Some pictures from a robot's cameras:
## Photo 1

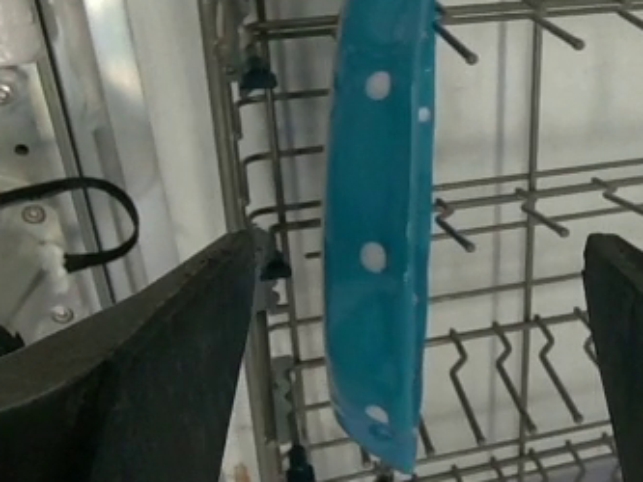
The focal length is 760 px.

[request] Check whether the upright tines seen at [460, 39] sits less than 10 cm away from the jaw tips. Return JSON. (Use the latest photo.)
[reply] {"estimate": false}
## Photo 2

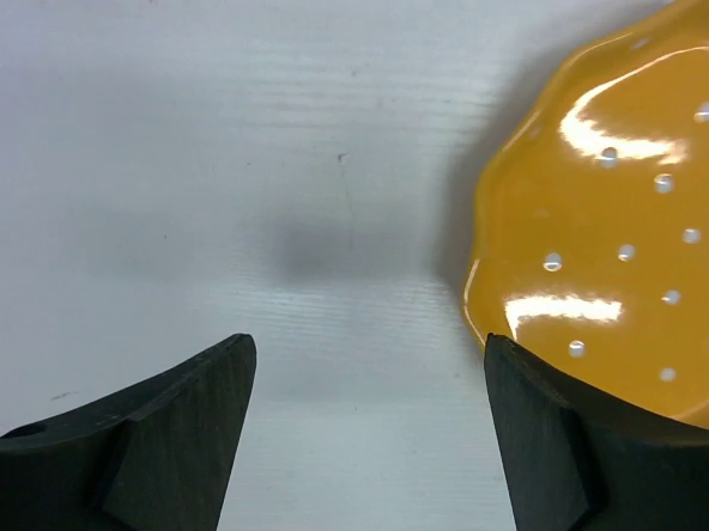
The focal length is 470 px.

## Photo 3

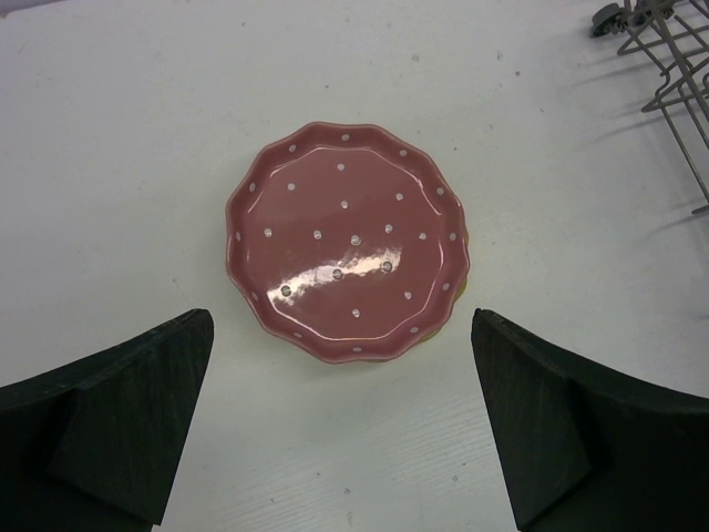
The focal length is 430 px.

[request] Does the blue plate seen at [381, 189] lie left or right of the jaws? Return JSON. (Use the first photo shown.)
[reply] {"estimate": "left"}
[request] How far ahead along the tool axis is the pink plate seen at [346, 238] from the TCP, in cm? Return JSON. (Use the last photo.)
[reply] {"estimate_cm": 15.7}
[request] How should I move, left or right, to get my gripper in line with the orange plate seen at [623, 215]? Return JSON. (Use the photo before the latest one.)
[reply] {"estimate": "right"}
